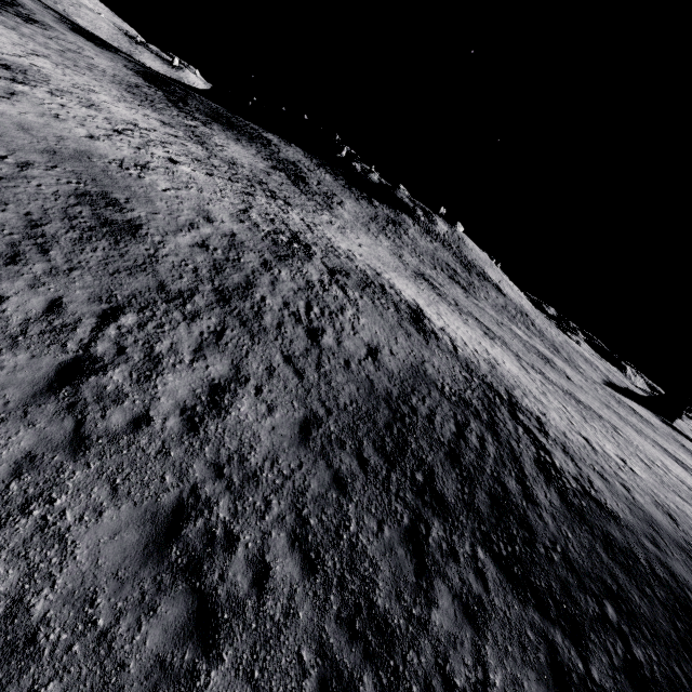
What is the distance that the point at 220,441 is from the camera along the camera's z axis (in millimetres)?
8352

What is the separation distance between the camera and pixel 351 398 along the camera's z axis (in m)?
12.2

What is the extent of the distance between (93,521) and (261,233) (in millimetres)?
17142

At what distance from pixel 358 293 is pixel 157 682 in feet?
60.1

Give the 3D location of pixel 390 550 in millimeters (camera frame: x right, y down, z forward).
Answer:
(1081, 4936, 8336)

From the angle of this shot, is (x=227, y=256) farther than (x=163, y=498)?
Yes

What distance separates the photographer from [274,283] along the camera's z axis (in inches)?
624

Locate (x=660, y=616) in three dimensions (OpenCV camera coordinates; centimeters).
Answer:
(974, 840, 1073)

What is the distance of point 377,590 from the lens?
24.5 feet

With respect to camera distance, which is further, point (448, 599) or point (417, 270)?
point (417, 270)

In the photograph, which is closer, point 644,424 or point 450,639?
point 450,639

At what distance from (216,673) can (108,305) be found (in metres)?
8.89

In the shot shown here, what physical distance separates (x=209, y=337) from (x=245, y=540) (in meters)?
6.16

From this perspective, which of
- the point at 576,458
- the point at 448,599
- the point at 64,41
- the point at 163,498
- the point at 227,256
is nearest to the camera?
the point at 163,498

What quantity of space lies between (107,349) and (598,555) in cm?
1647

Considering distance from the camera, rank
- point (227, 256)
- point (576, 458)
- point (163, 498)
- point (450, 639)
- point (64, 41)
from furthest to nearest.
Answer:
point (64, 41)
point (576, 458)
point (227, 256)
point (450, 639)
point (163, 498)

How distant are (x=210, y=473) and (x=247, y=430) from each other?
1511 mm

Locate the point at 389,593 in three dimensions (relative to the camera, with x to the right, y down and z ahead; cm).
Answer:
(95, 538, 754)

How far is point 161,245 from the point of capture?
1331 centimetres

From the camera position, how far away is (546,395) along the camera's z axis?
25.8m

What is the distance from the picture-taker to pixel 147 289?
1105cm

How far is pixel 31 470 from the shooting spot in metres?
6.09

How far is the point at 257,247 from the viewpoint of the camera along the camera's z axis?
59.7 feet
